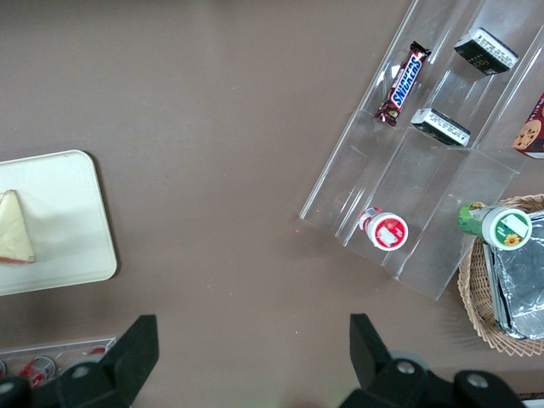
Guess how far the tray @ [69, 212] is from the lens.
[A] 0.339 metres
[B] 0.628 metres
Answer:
[B] 0.628 metres
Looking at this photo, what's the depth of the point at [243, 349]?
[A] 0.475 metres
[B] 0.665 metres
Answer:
[B] 0.665 metres
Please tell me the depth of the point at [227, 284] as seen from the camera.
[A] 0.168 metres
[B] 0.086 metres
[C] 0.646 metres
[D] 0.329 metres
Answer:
[C] 0.646 metres
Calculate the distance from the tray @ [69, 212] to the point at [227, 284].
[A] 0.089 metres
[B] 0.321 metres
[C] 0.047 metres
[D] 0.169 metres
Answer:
[B] 0.321 metres
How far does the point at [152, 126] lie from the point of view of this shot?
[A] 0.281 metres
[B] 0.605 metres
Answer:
[B] 0.605 metres
